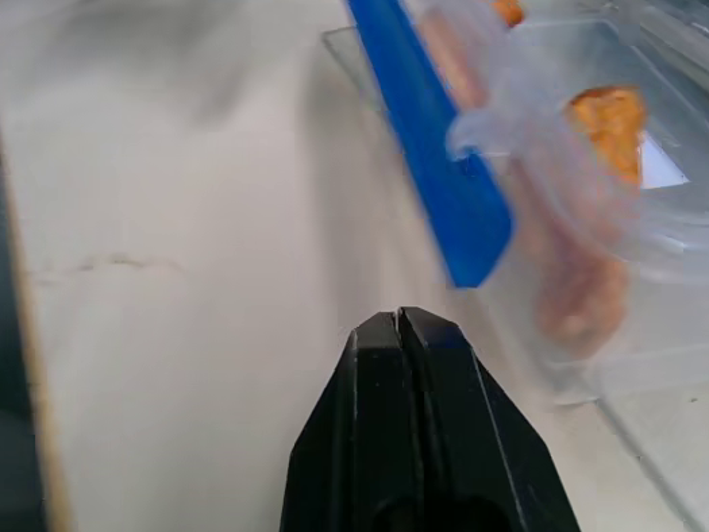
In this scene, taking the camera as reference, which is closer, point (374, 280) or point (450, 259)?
point (450, 259)

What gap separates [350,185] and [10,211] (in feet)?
0.423

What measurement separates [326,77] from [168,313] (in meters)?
0.145

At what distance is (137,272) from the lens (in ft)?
0.607

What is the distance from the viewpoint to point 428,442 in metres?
0.062

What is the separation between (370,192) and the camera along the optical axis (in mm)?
209

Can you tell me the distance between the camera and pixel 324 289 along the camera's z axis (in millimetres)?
182

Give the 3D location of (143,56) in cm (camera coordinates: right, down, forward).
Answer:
(-10.6, -10.6, 27.3)

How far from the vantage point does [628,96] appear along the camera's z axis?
0.152m

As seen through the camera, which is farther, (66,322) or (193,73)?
(193,73)

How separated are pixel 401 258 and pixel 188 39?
0.183 metres

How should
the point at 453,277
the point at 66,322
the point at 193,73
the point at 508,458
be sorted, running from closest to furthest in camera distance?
the point at 508,458 < the point at 453,277 < the point at 66,322 < the point at 193,73

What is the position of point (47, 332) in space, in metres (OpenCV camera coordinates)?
(-0.096, 0.021, 0.168)

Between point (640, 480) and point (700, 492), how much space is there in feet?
0.052

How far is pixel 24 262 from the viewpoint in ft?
0.612

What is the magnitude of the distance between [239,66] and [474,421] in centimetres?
24.7

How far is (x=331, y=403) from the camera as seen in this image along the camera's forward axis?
0.068 m

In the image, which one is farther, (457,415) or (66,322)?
(66,322)

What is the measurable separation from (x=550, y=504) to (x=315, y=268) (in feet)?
0.453

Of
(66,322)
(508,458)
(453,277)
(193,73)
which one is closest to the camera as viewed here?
(508,458)

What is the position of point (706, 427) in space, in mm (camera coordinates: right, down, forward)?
(102, 47, 148)

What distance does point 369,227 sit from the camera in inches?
7.79

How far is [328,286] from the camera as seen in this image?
18.3 centimetres
